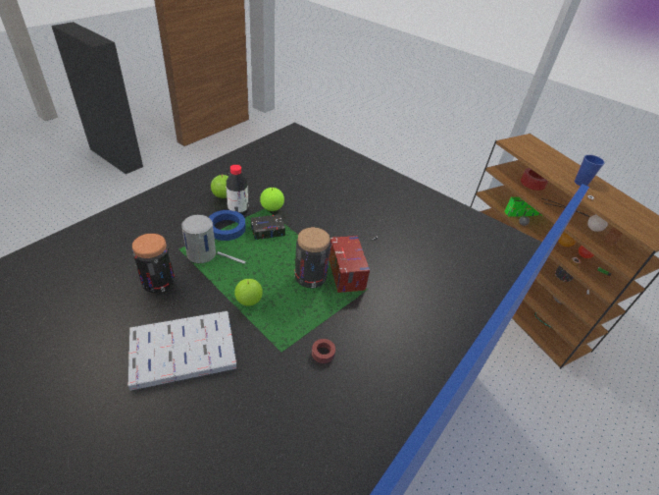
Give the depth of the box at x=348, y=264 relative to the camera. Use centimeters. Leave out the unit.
109.1
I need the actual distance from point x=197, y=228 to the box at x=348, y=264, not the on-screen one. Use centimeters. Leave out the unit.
38.5
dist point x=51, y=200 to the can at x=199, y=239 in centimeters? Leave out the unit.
183.0
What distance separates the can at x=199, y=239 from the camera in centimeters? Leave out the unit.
109.0
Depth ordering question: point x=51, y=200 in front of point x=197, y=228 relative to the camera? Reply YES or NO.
NO.
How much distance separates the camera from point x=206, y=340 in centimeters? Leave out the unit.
96.0
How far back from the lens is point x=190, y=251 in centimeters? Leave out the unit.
112.2
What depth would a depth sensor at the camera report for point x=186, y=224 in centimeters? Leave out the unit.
109.3
